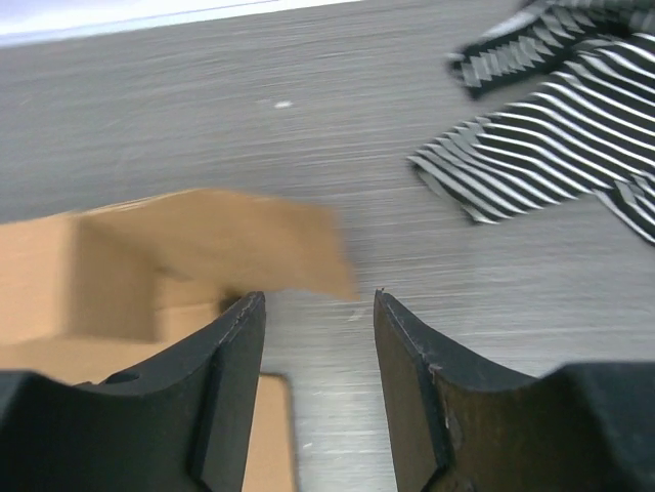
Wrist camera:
Range to pixel (477, 294)? Its depth is about 33.0 cm.
Give me the range from the camera to pixel (544, 85). About 33.1 cm from the camera.
how far away is pixel (37, 93) from the camera in this shot Around 42.5 cm.
Compared with pixel (339, 83), is pixel (540, 115) closer to the camera? yes
What is the depth value of pixel (465, 113)? It's about 36.1 cm away.
Is pixel (372, 221) in excess of 60 cm from the lens? no
In three-dimensional space, how far apart are pixel (477, 294) and pixel (339, 83)? roughly 23.1 cm
